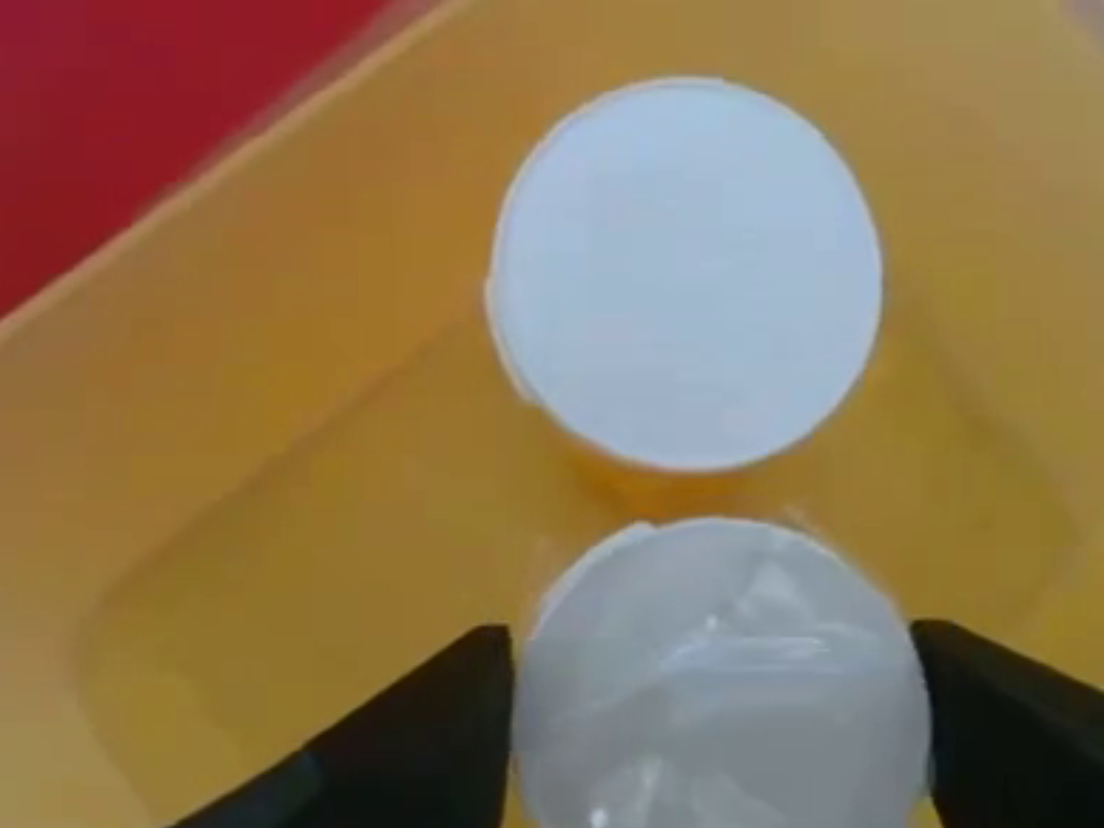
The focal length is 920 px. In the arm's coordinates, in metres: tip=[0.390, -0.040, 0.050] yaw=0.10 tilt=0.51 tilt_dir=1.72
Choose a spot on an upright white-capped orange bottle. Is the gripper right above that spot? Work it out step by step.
Upright white-capped orange bottle: at (718, 715)
Spot straight below the gripper: (717, 671)
Gap right in the picture: about -0.001 m
Gap up in the picture: about -0.004 m
Picture right, in the arm's axes = (cos(yaw), sin(yaw)) = (cos(0.10), sin(0.10)) = (0.995, 0.100)
Picture up, in the arm's axes = (-sin(yaw), cos(yaw)) = (-0.100, 0.995)
Move = gap right * picture right + gap up * picture up = -0.001 * (0.995, 0.100) + (-0.004) * (-0.100, 0.995) = (-0.001, -0.004) m
Goal = tip + move = (0.390, -0.040) + (-0.001, -0.004) = (0.389, -0.044) m
Distance to move = sqrt((-0.001)^2 + (-0.004)^2) = 0.004 m
Lined up (within 0.02 m)? 0.004 < 0.02, so yes
